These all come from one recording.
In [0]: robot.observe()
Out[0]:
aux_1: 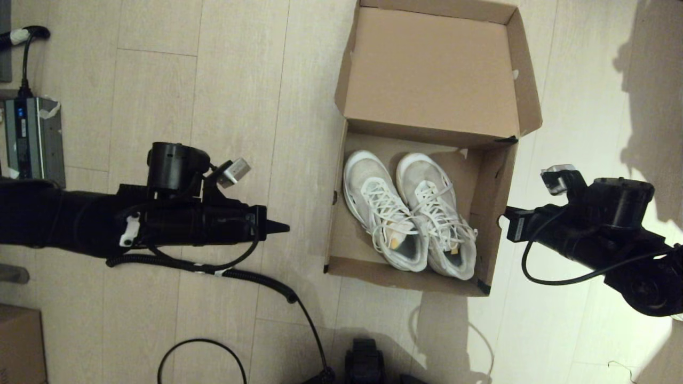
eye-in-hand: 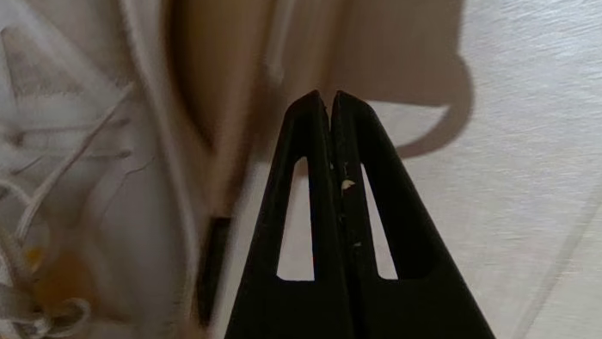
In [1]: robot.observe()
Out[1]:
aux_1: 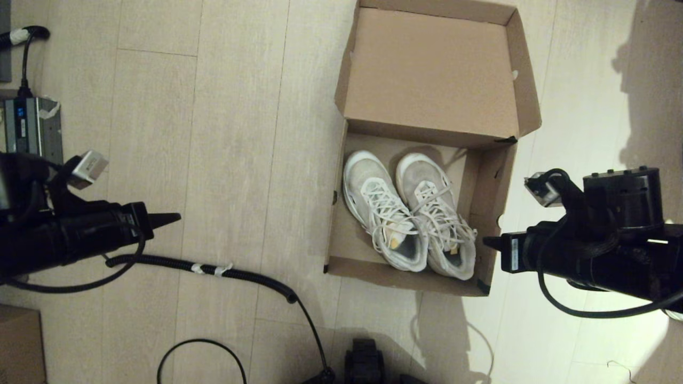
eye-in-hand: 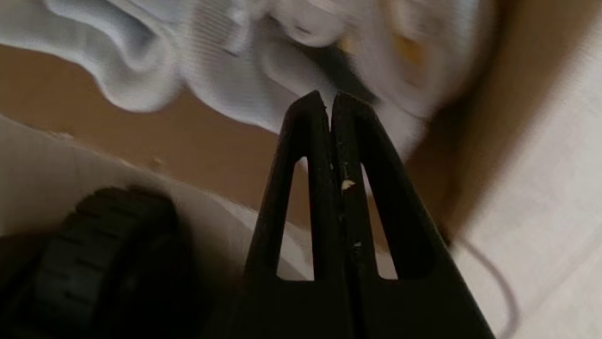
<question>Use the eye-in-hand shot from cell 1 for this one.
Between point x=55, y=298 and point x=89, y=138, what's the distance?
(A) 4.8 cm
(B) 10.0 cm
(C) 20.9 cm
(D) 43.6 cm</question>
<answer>(C) 20.9 cm</answer>
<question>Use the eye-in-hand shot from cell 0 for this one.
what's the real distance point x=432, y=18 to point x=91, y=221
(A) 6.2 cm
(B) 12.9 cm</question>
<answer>(B) 12.9 cm</answer>
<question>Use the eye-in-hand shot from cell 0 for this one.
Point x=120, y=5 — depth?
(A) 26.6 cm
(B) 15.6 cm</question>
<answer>(B) 15.6 cm</answer>
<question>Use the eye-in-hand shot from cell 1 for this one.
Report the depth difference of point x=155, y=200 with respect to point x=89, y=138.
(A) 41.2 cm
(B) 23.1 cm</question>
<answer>(B) 23.1 cm</answer>
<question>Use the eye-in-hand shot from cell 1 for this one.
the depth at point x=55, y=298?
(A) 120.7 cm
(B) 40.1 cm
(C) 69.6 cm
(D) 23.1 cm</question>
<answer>(B) 40.1 cm</answer>
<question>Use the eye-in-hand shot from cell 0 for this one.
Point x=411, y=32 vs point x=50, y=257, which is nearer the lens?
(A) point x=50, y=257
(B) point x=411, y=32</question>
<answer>(A) point x=50, y=257</answer>
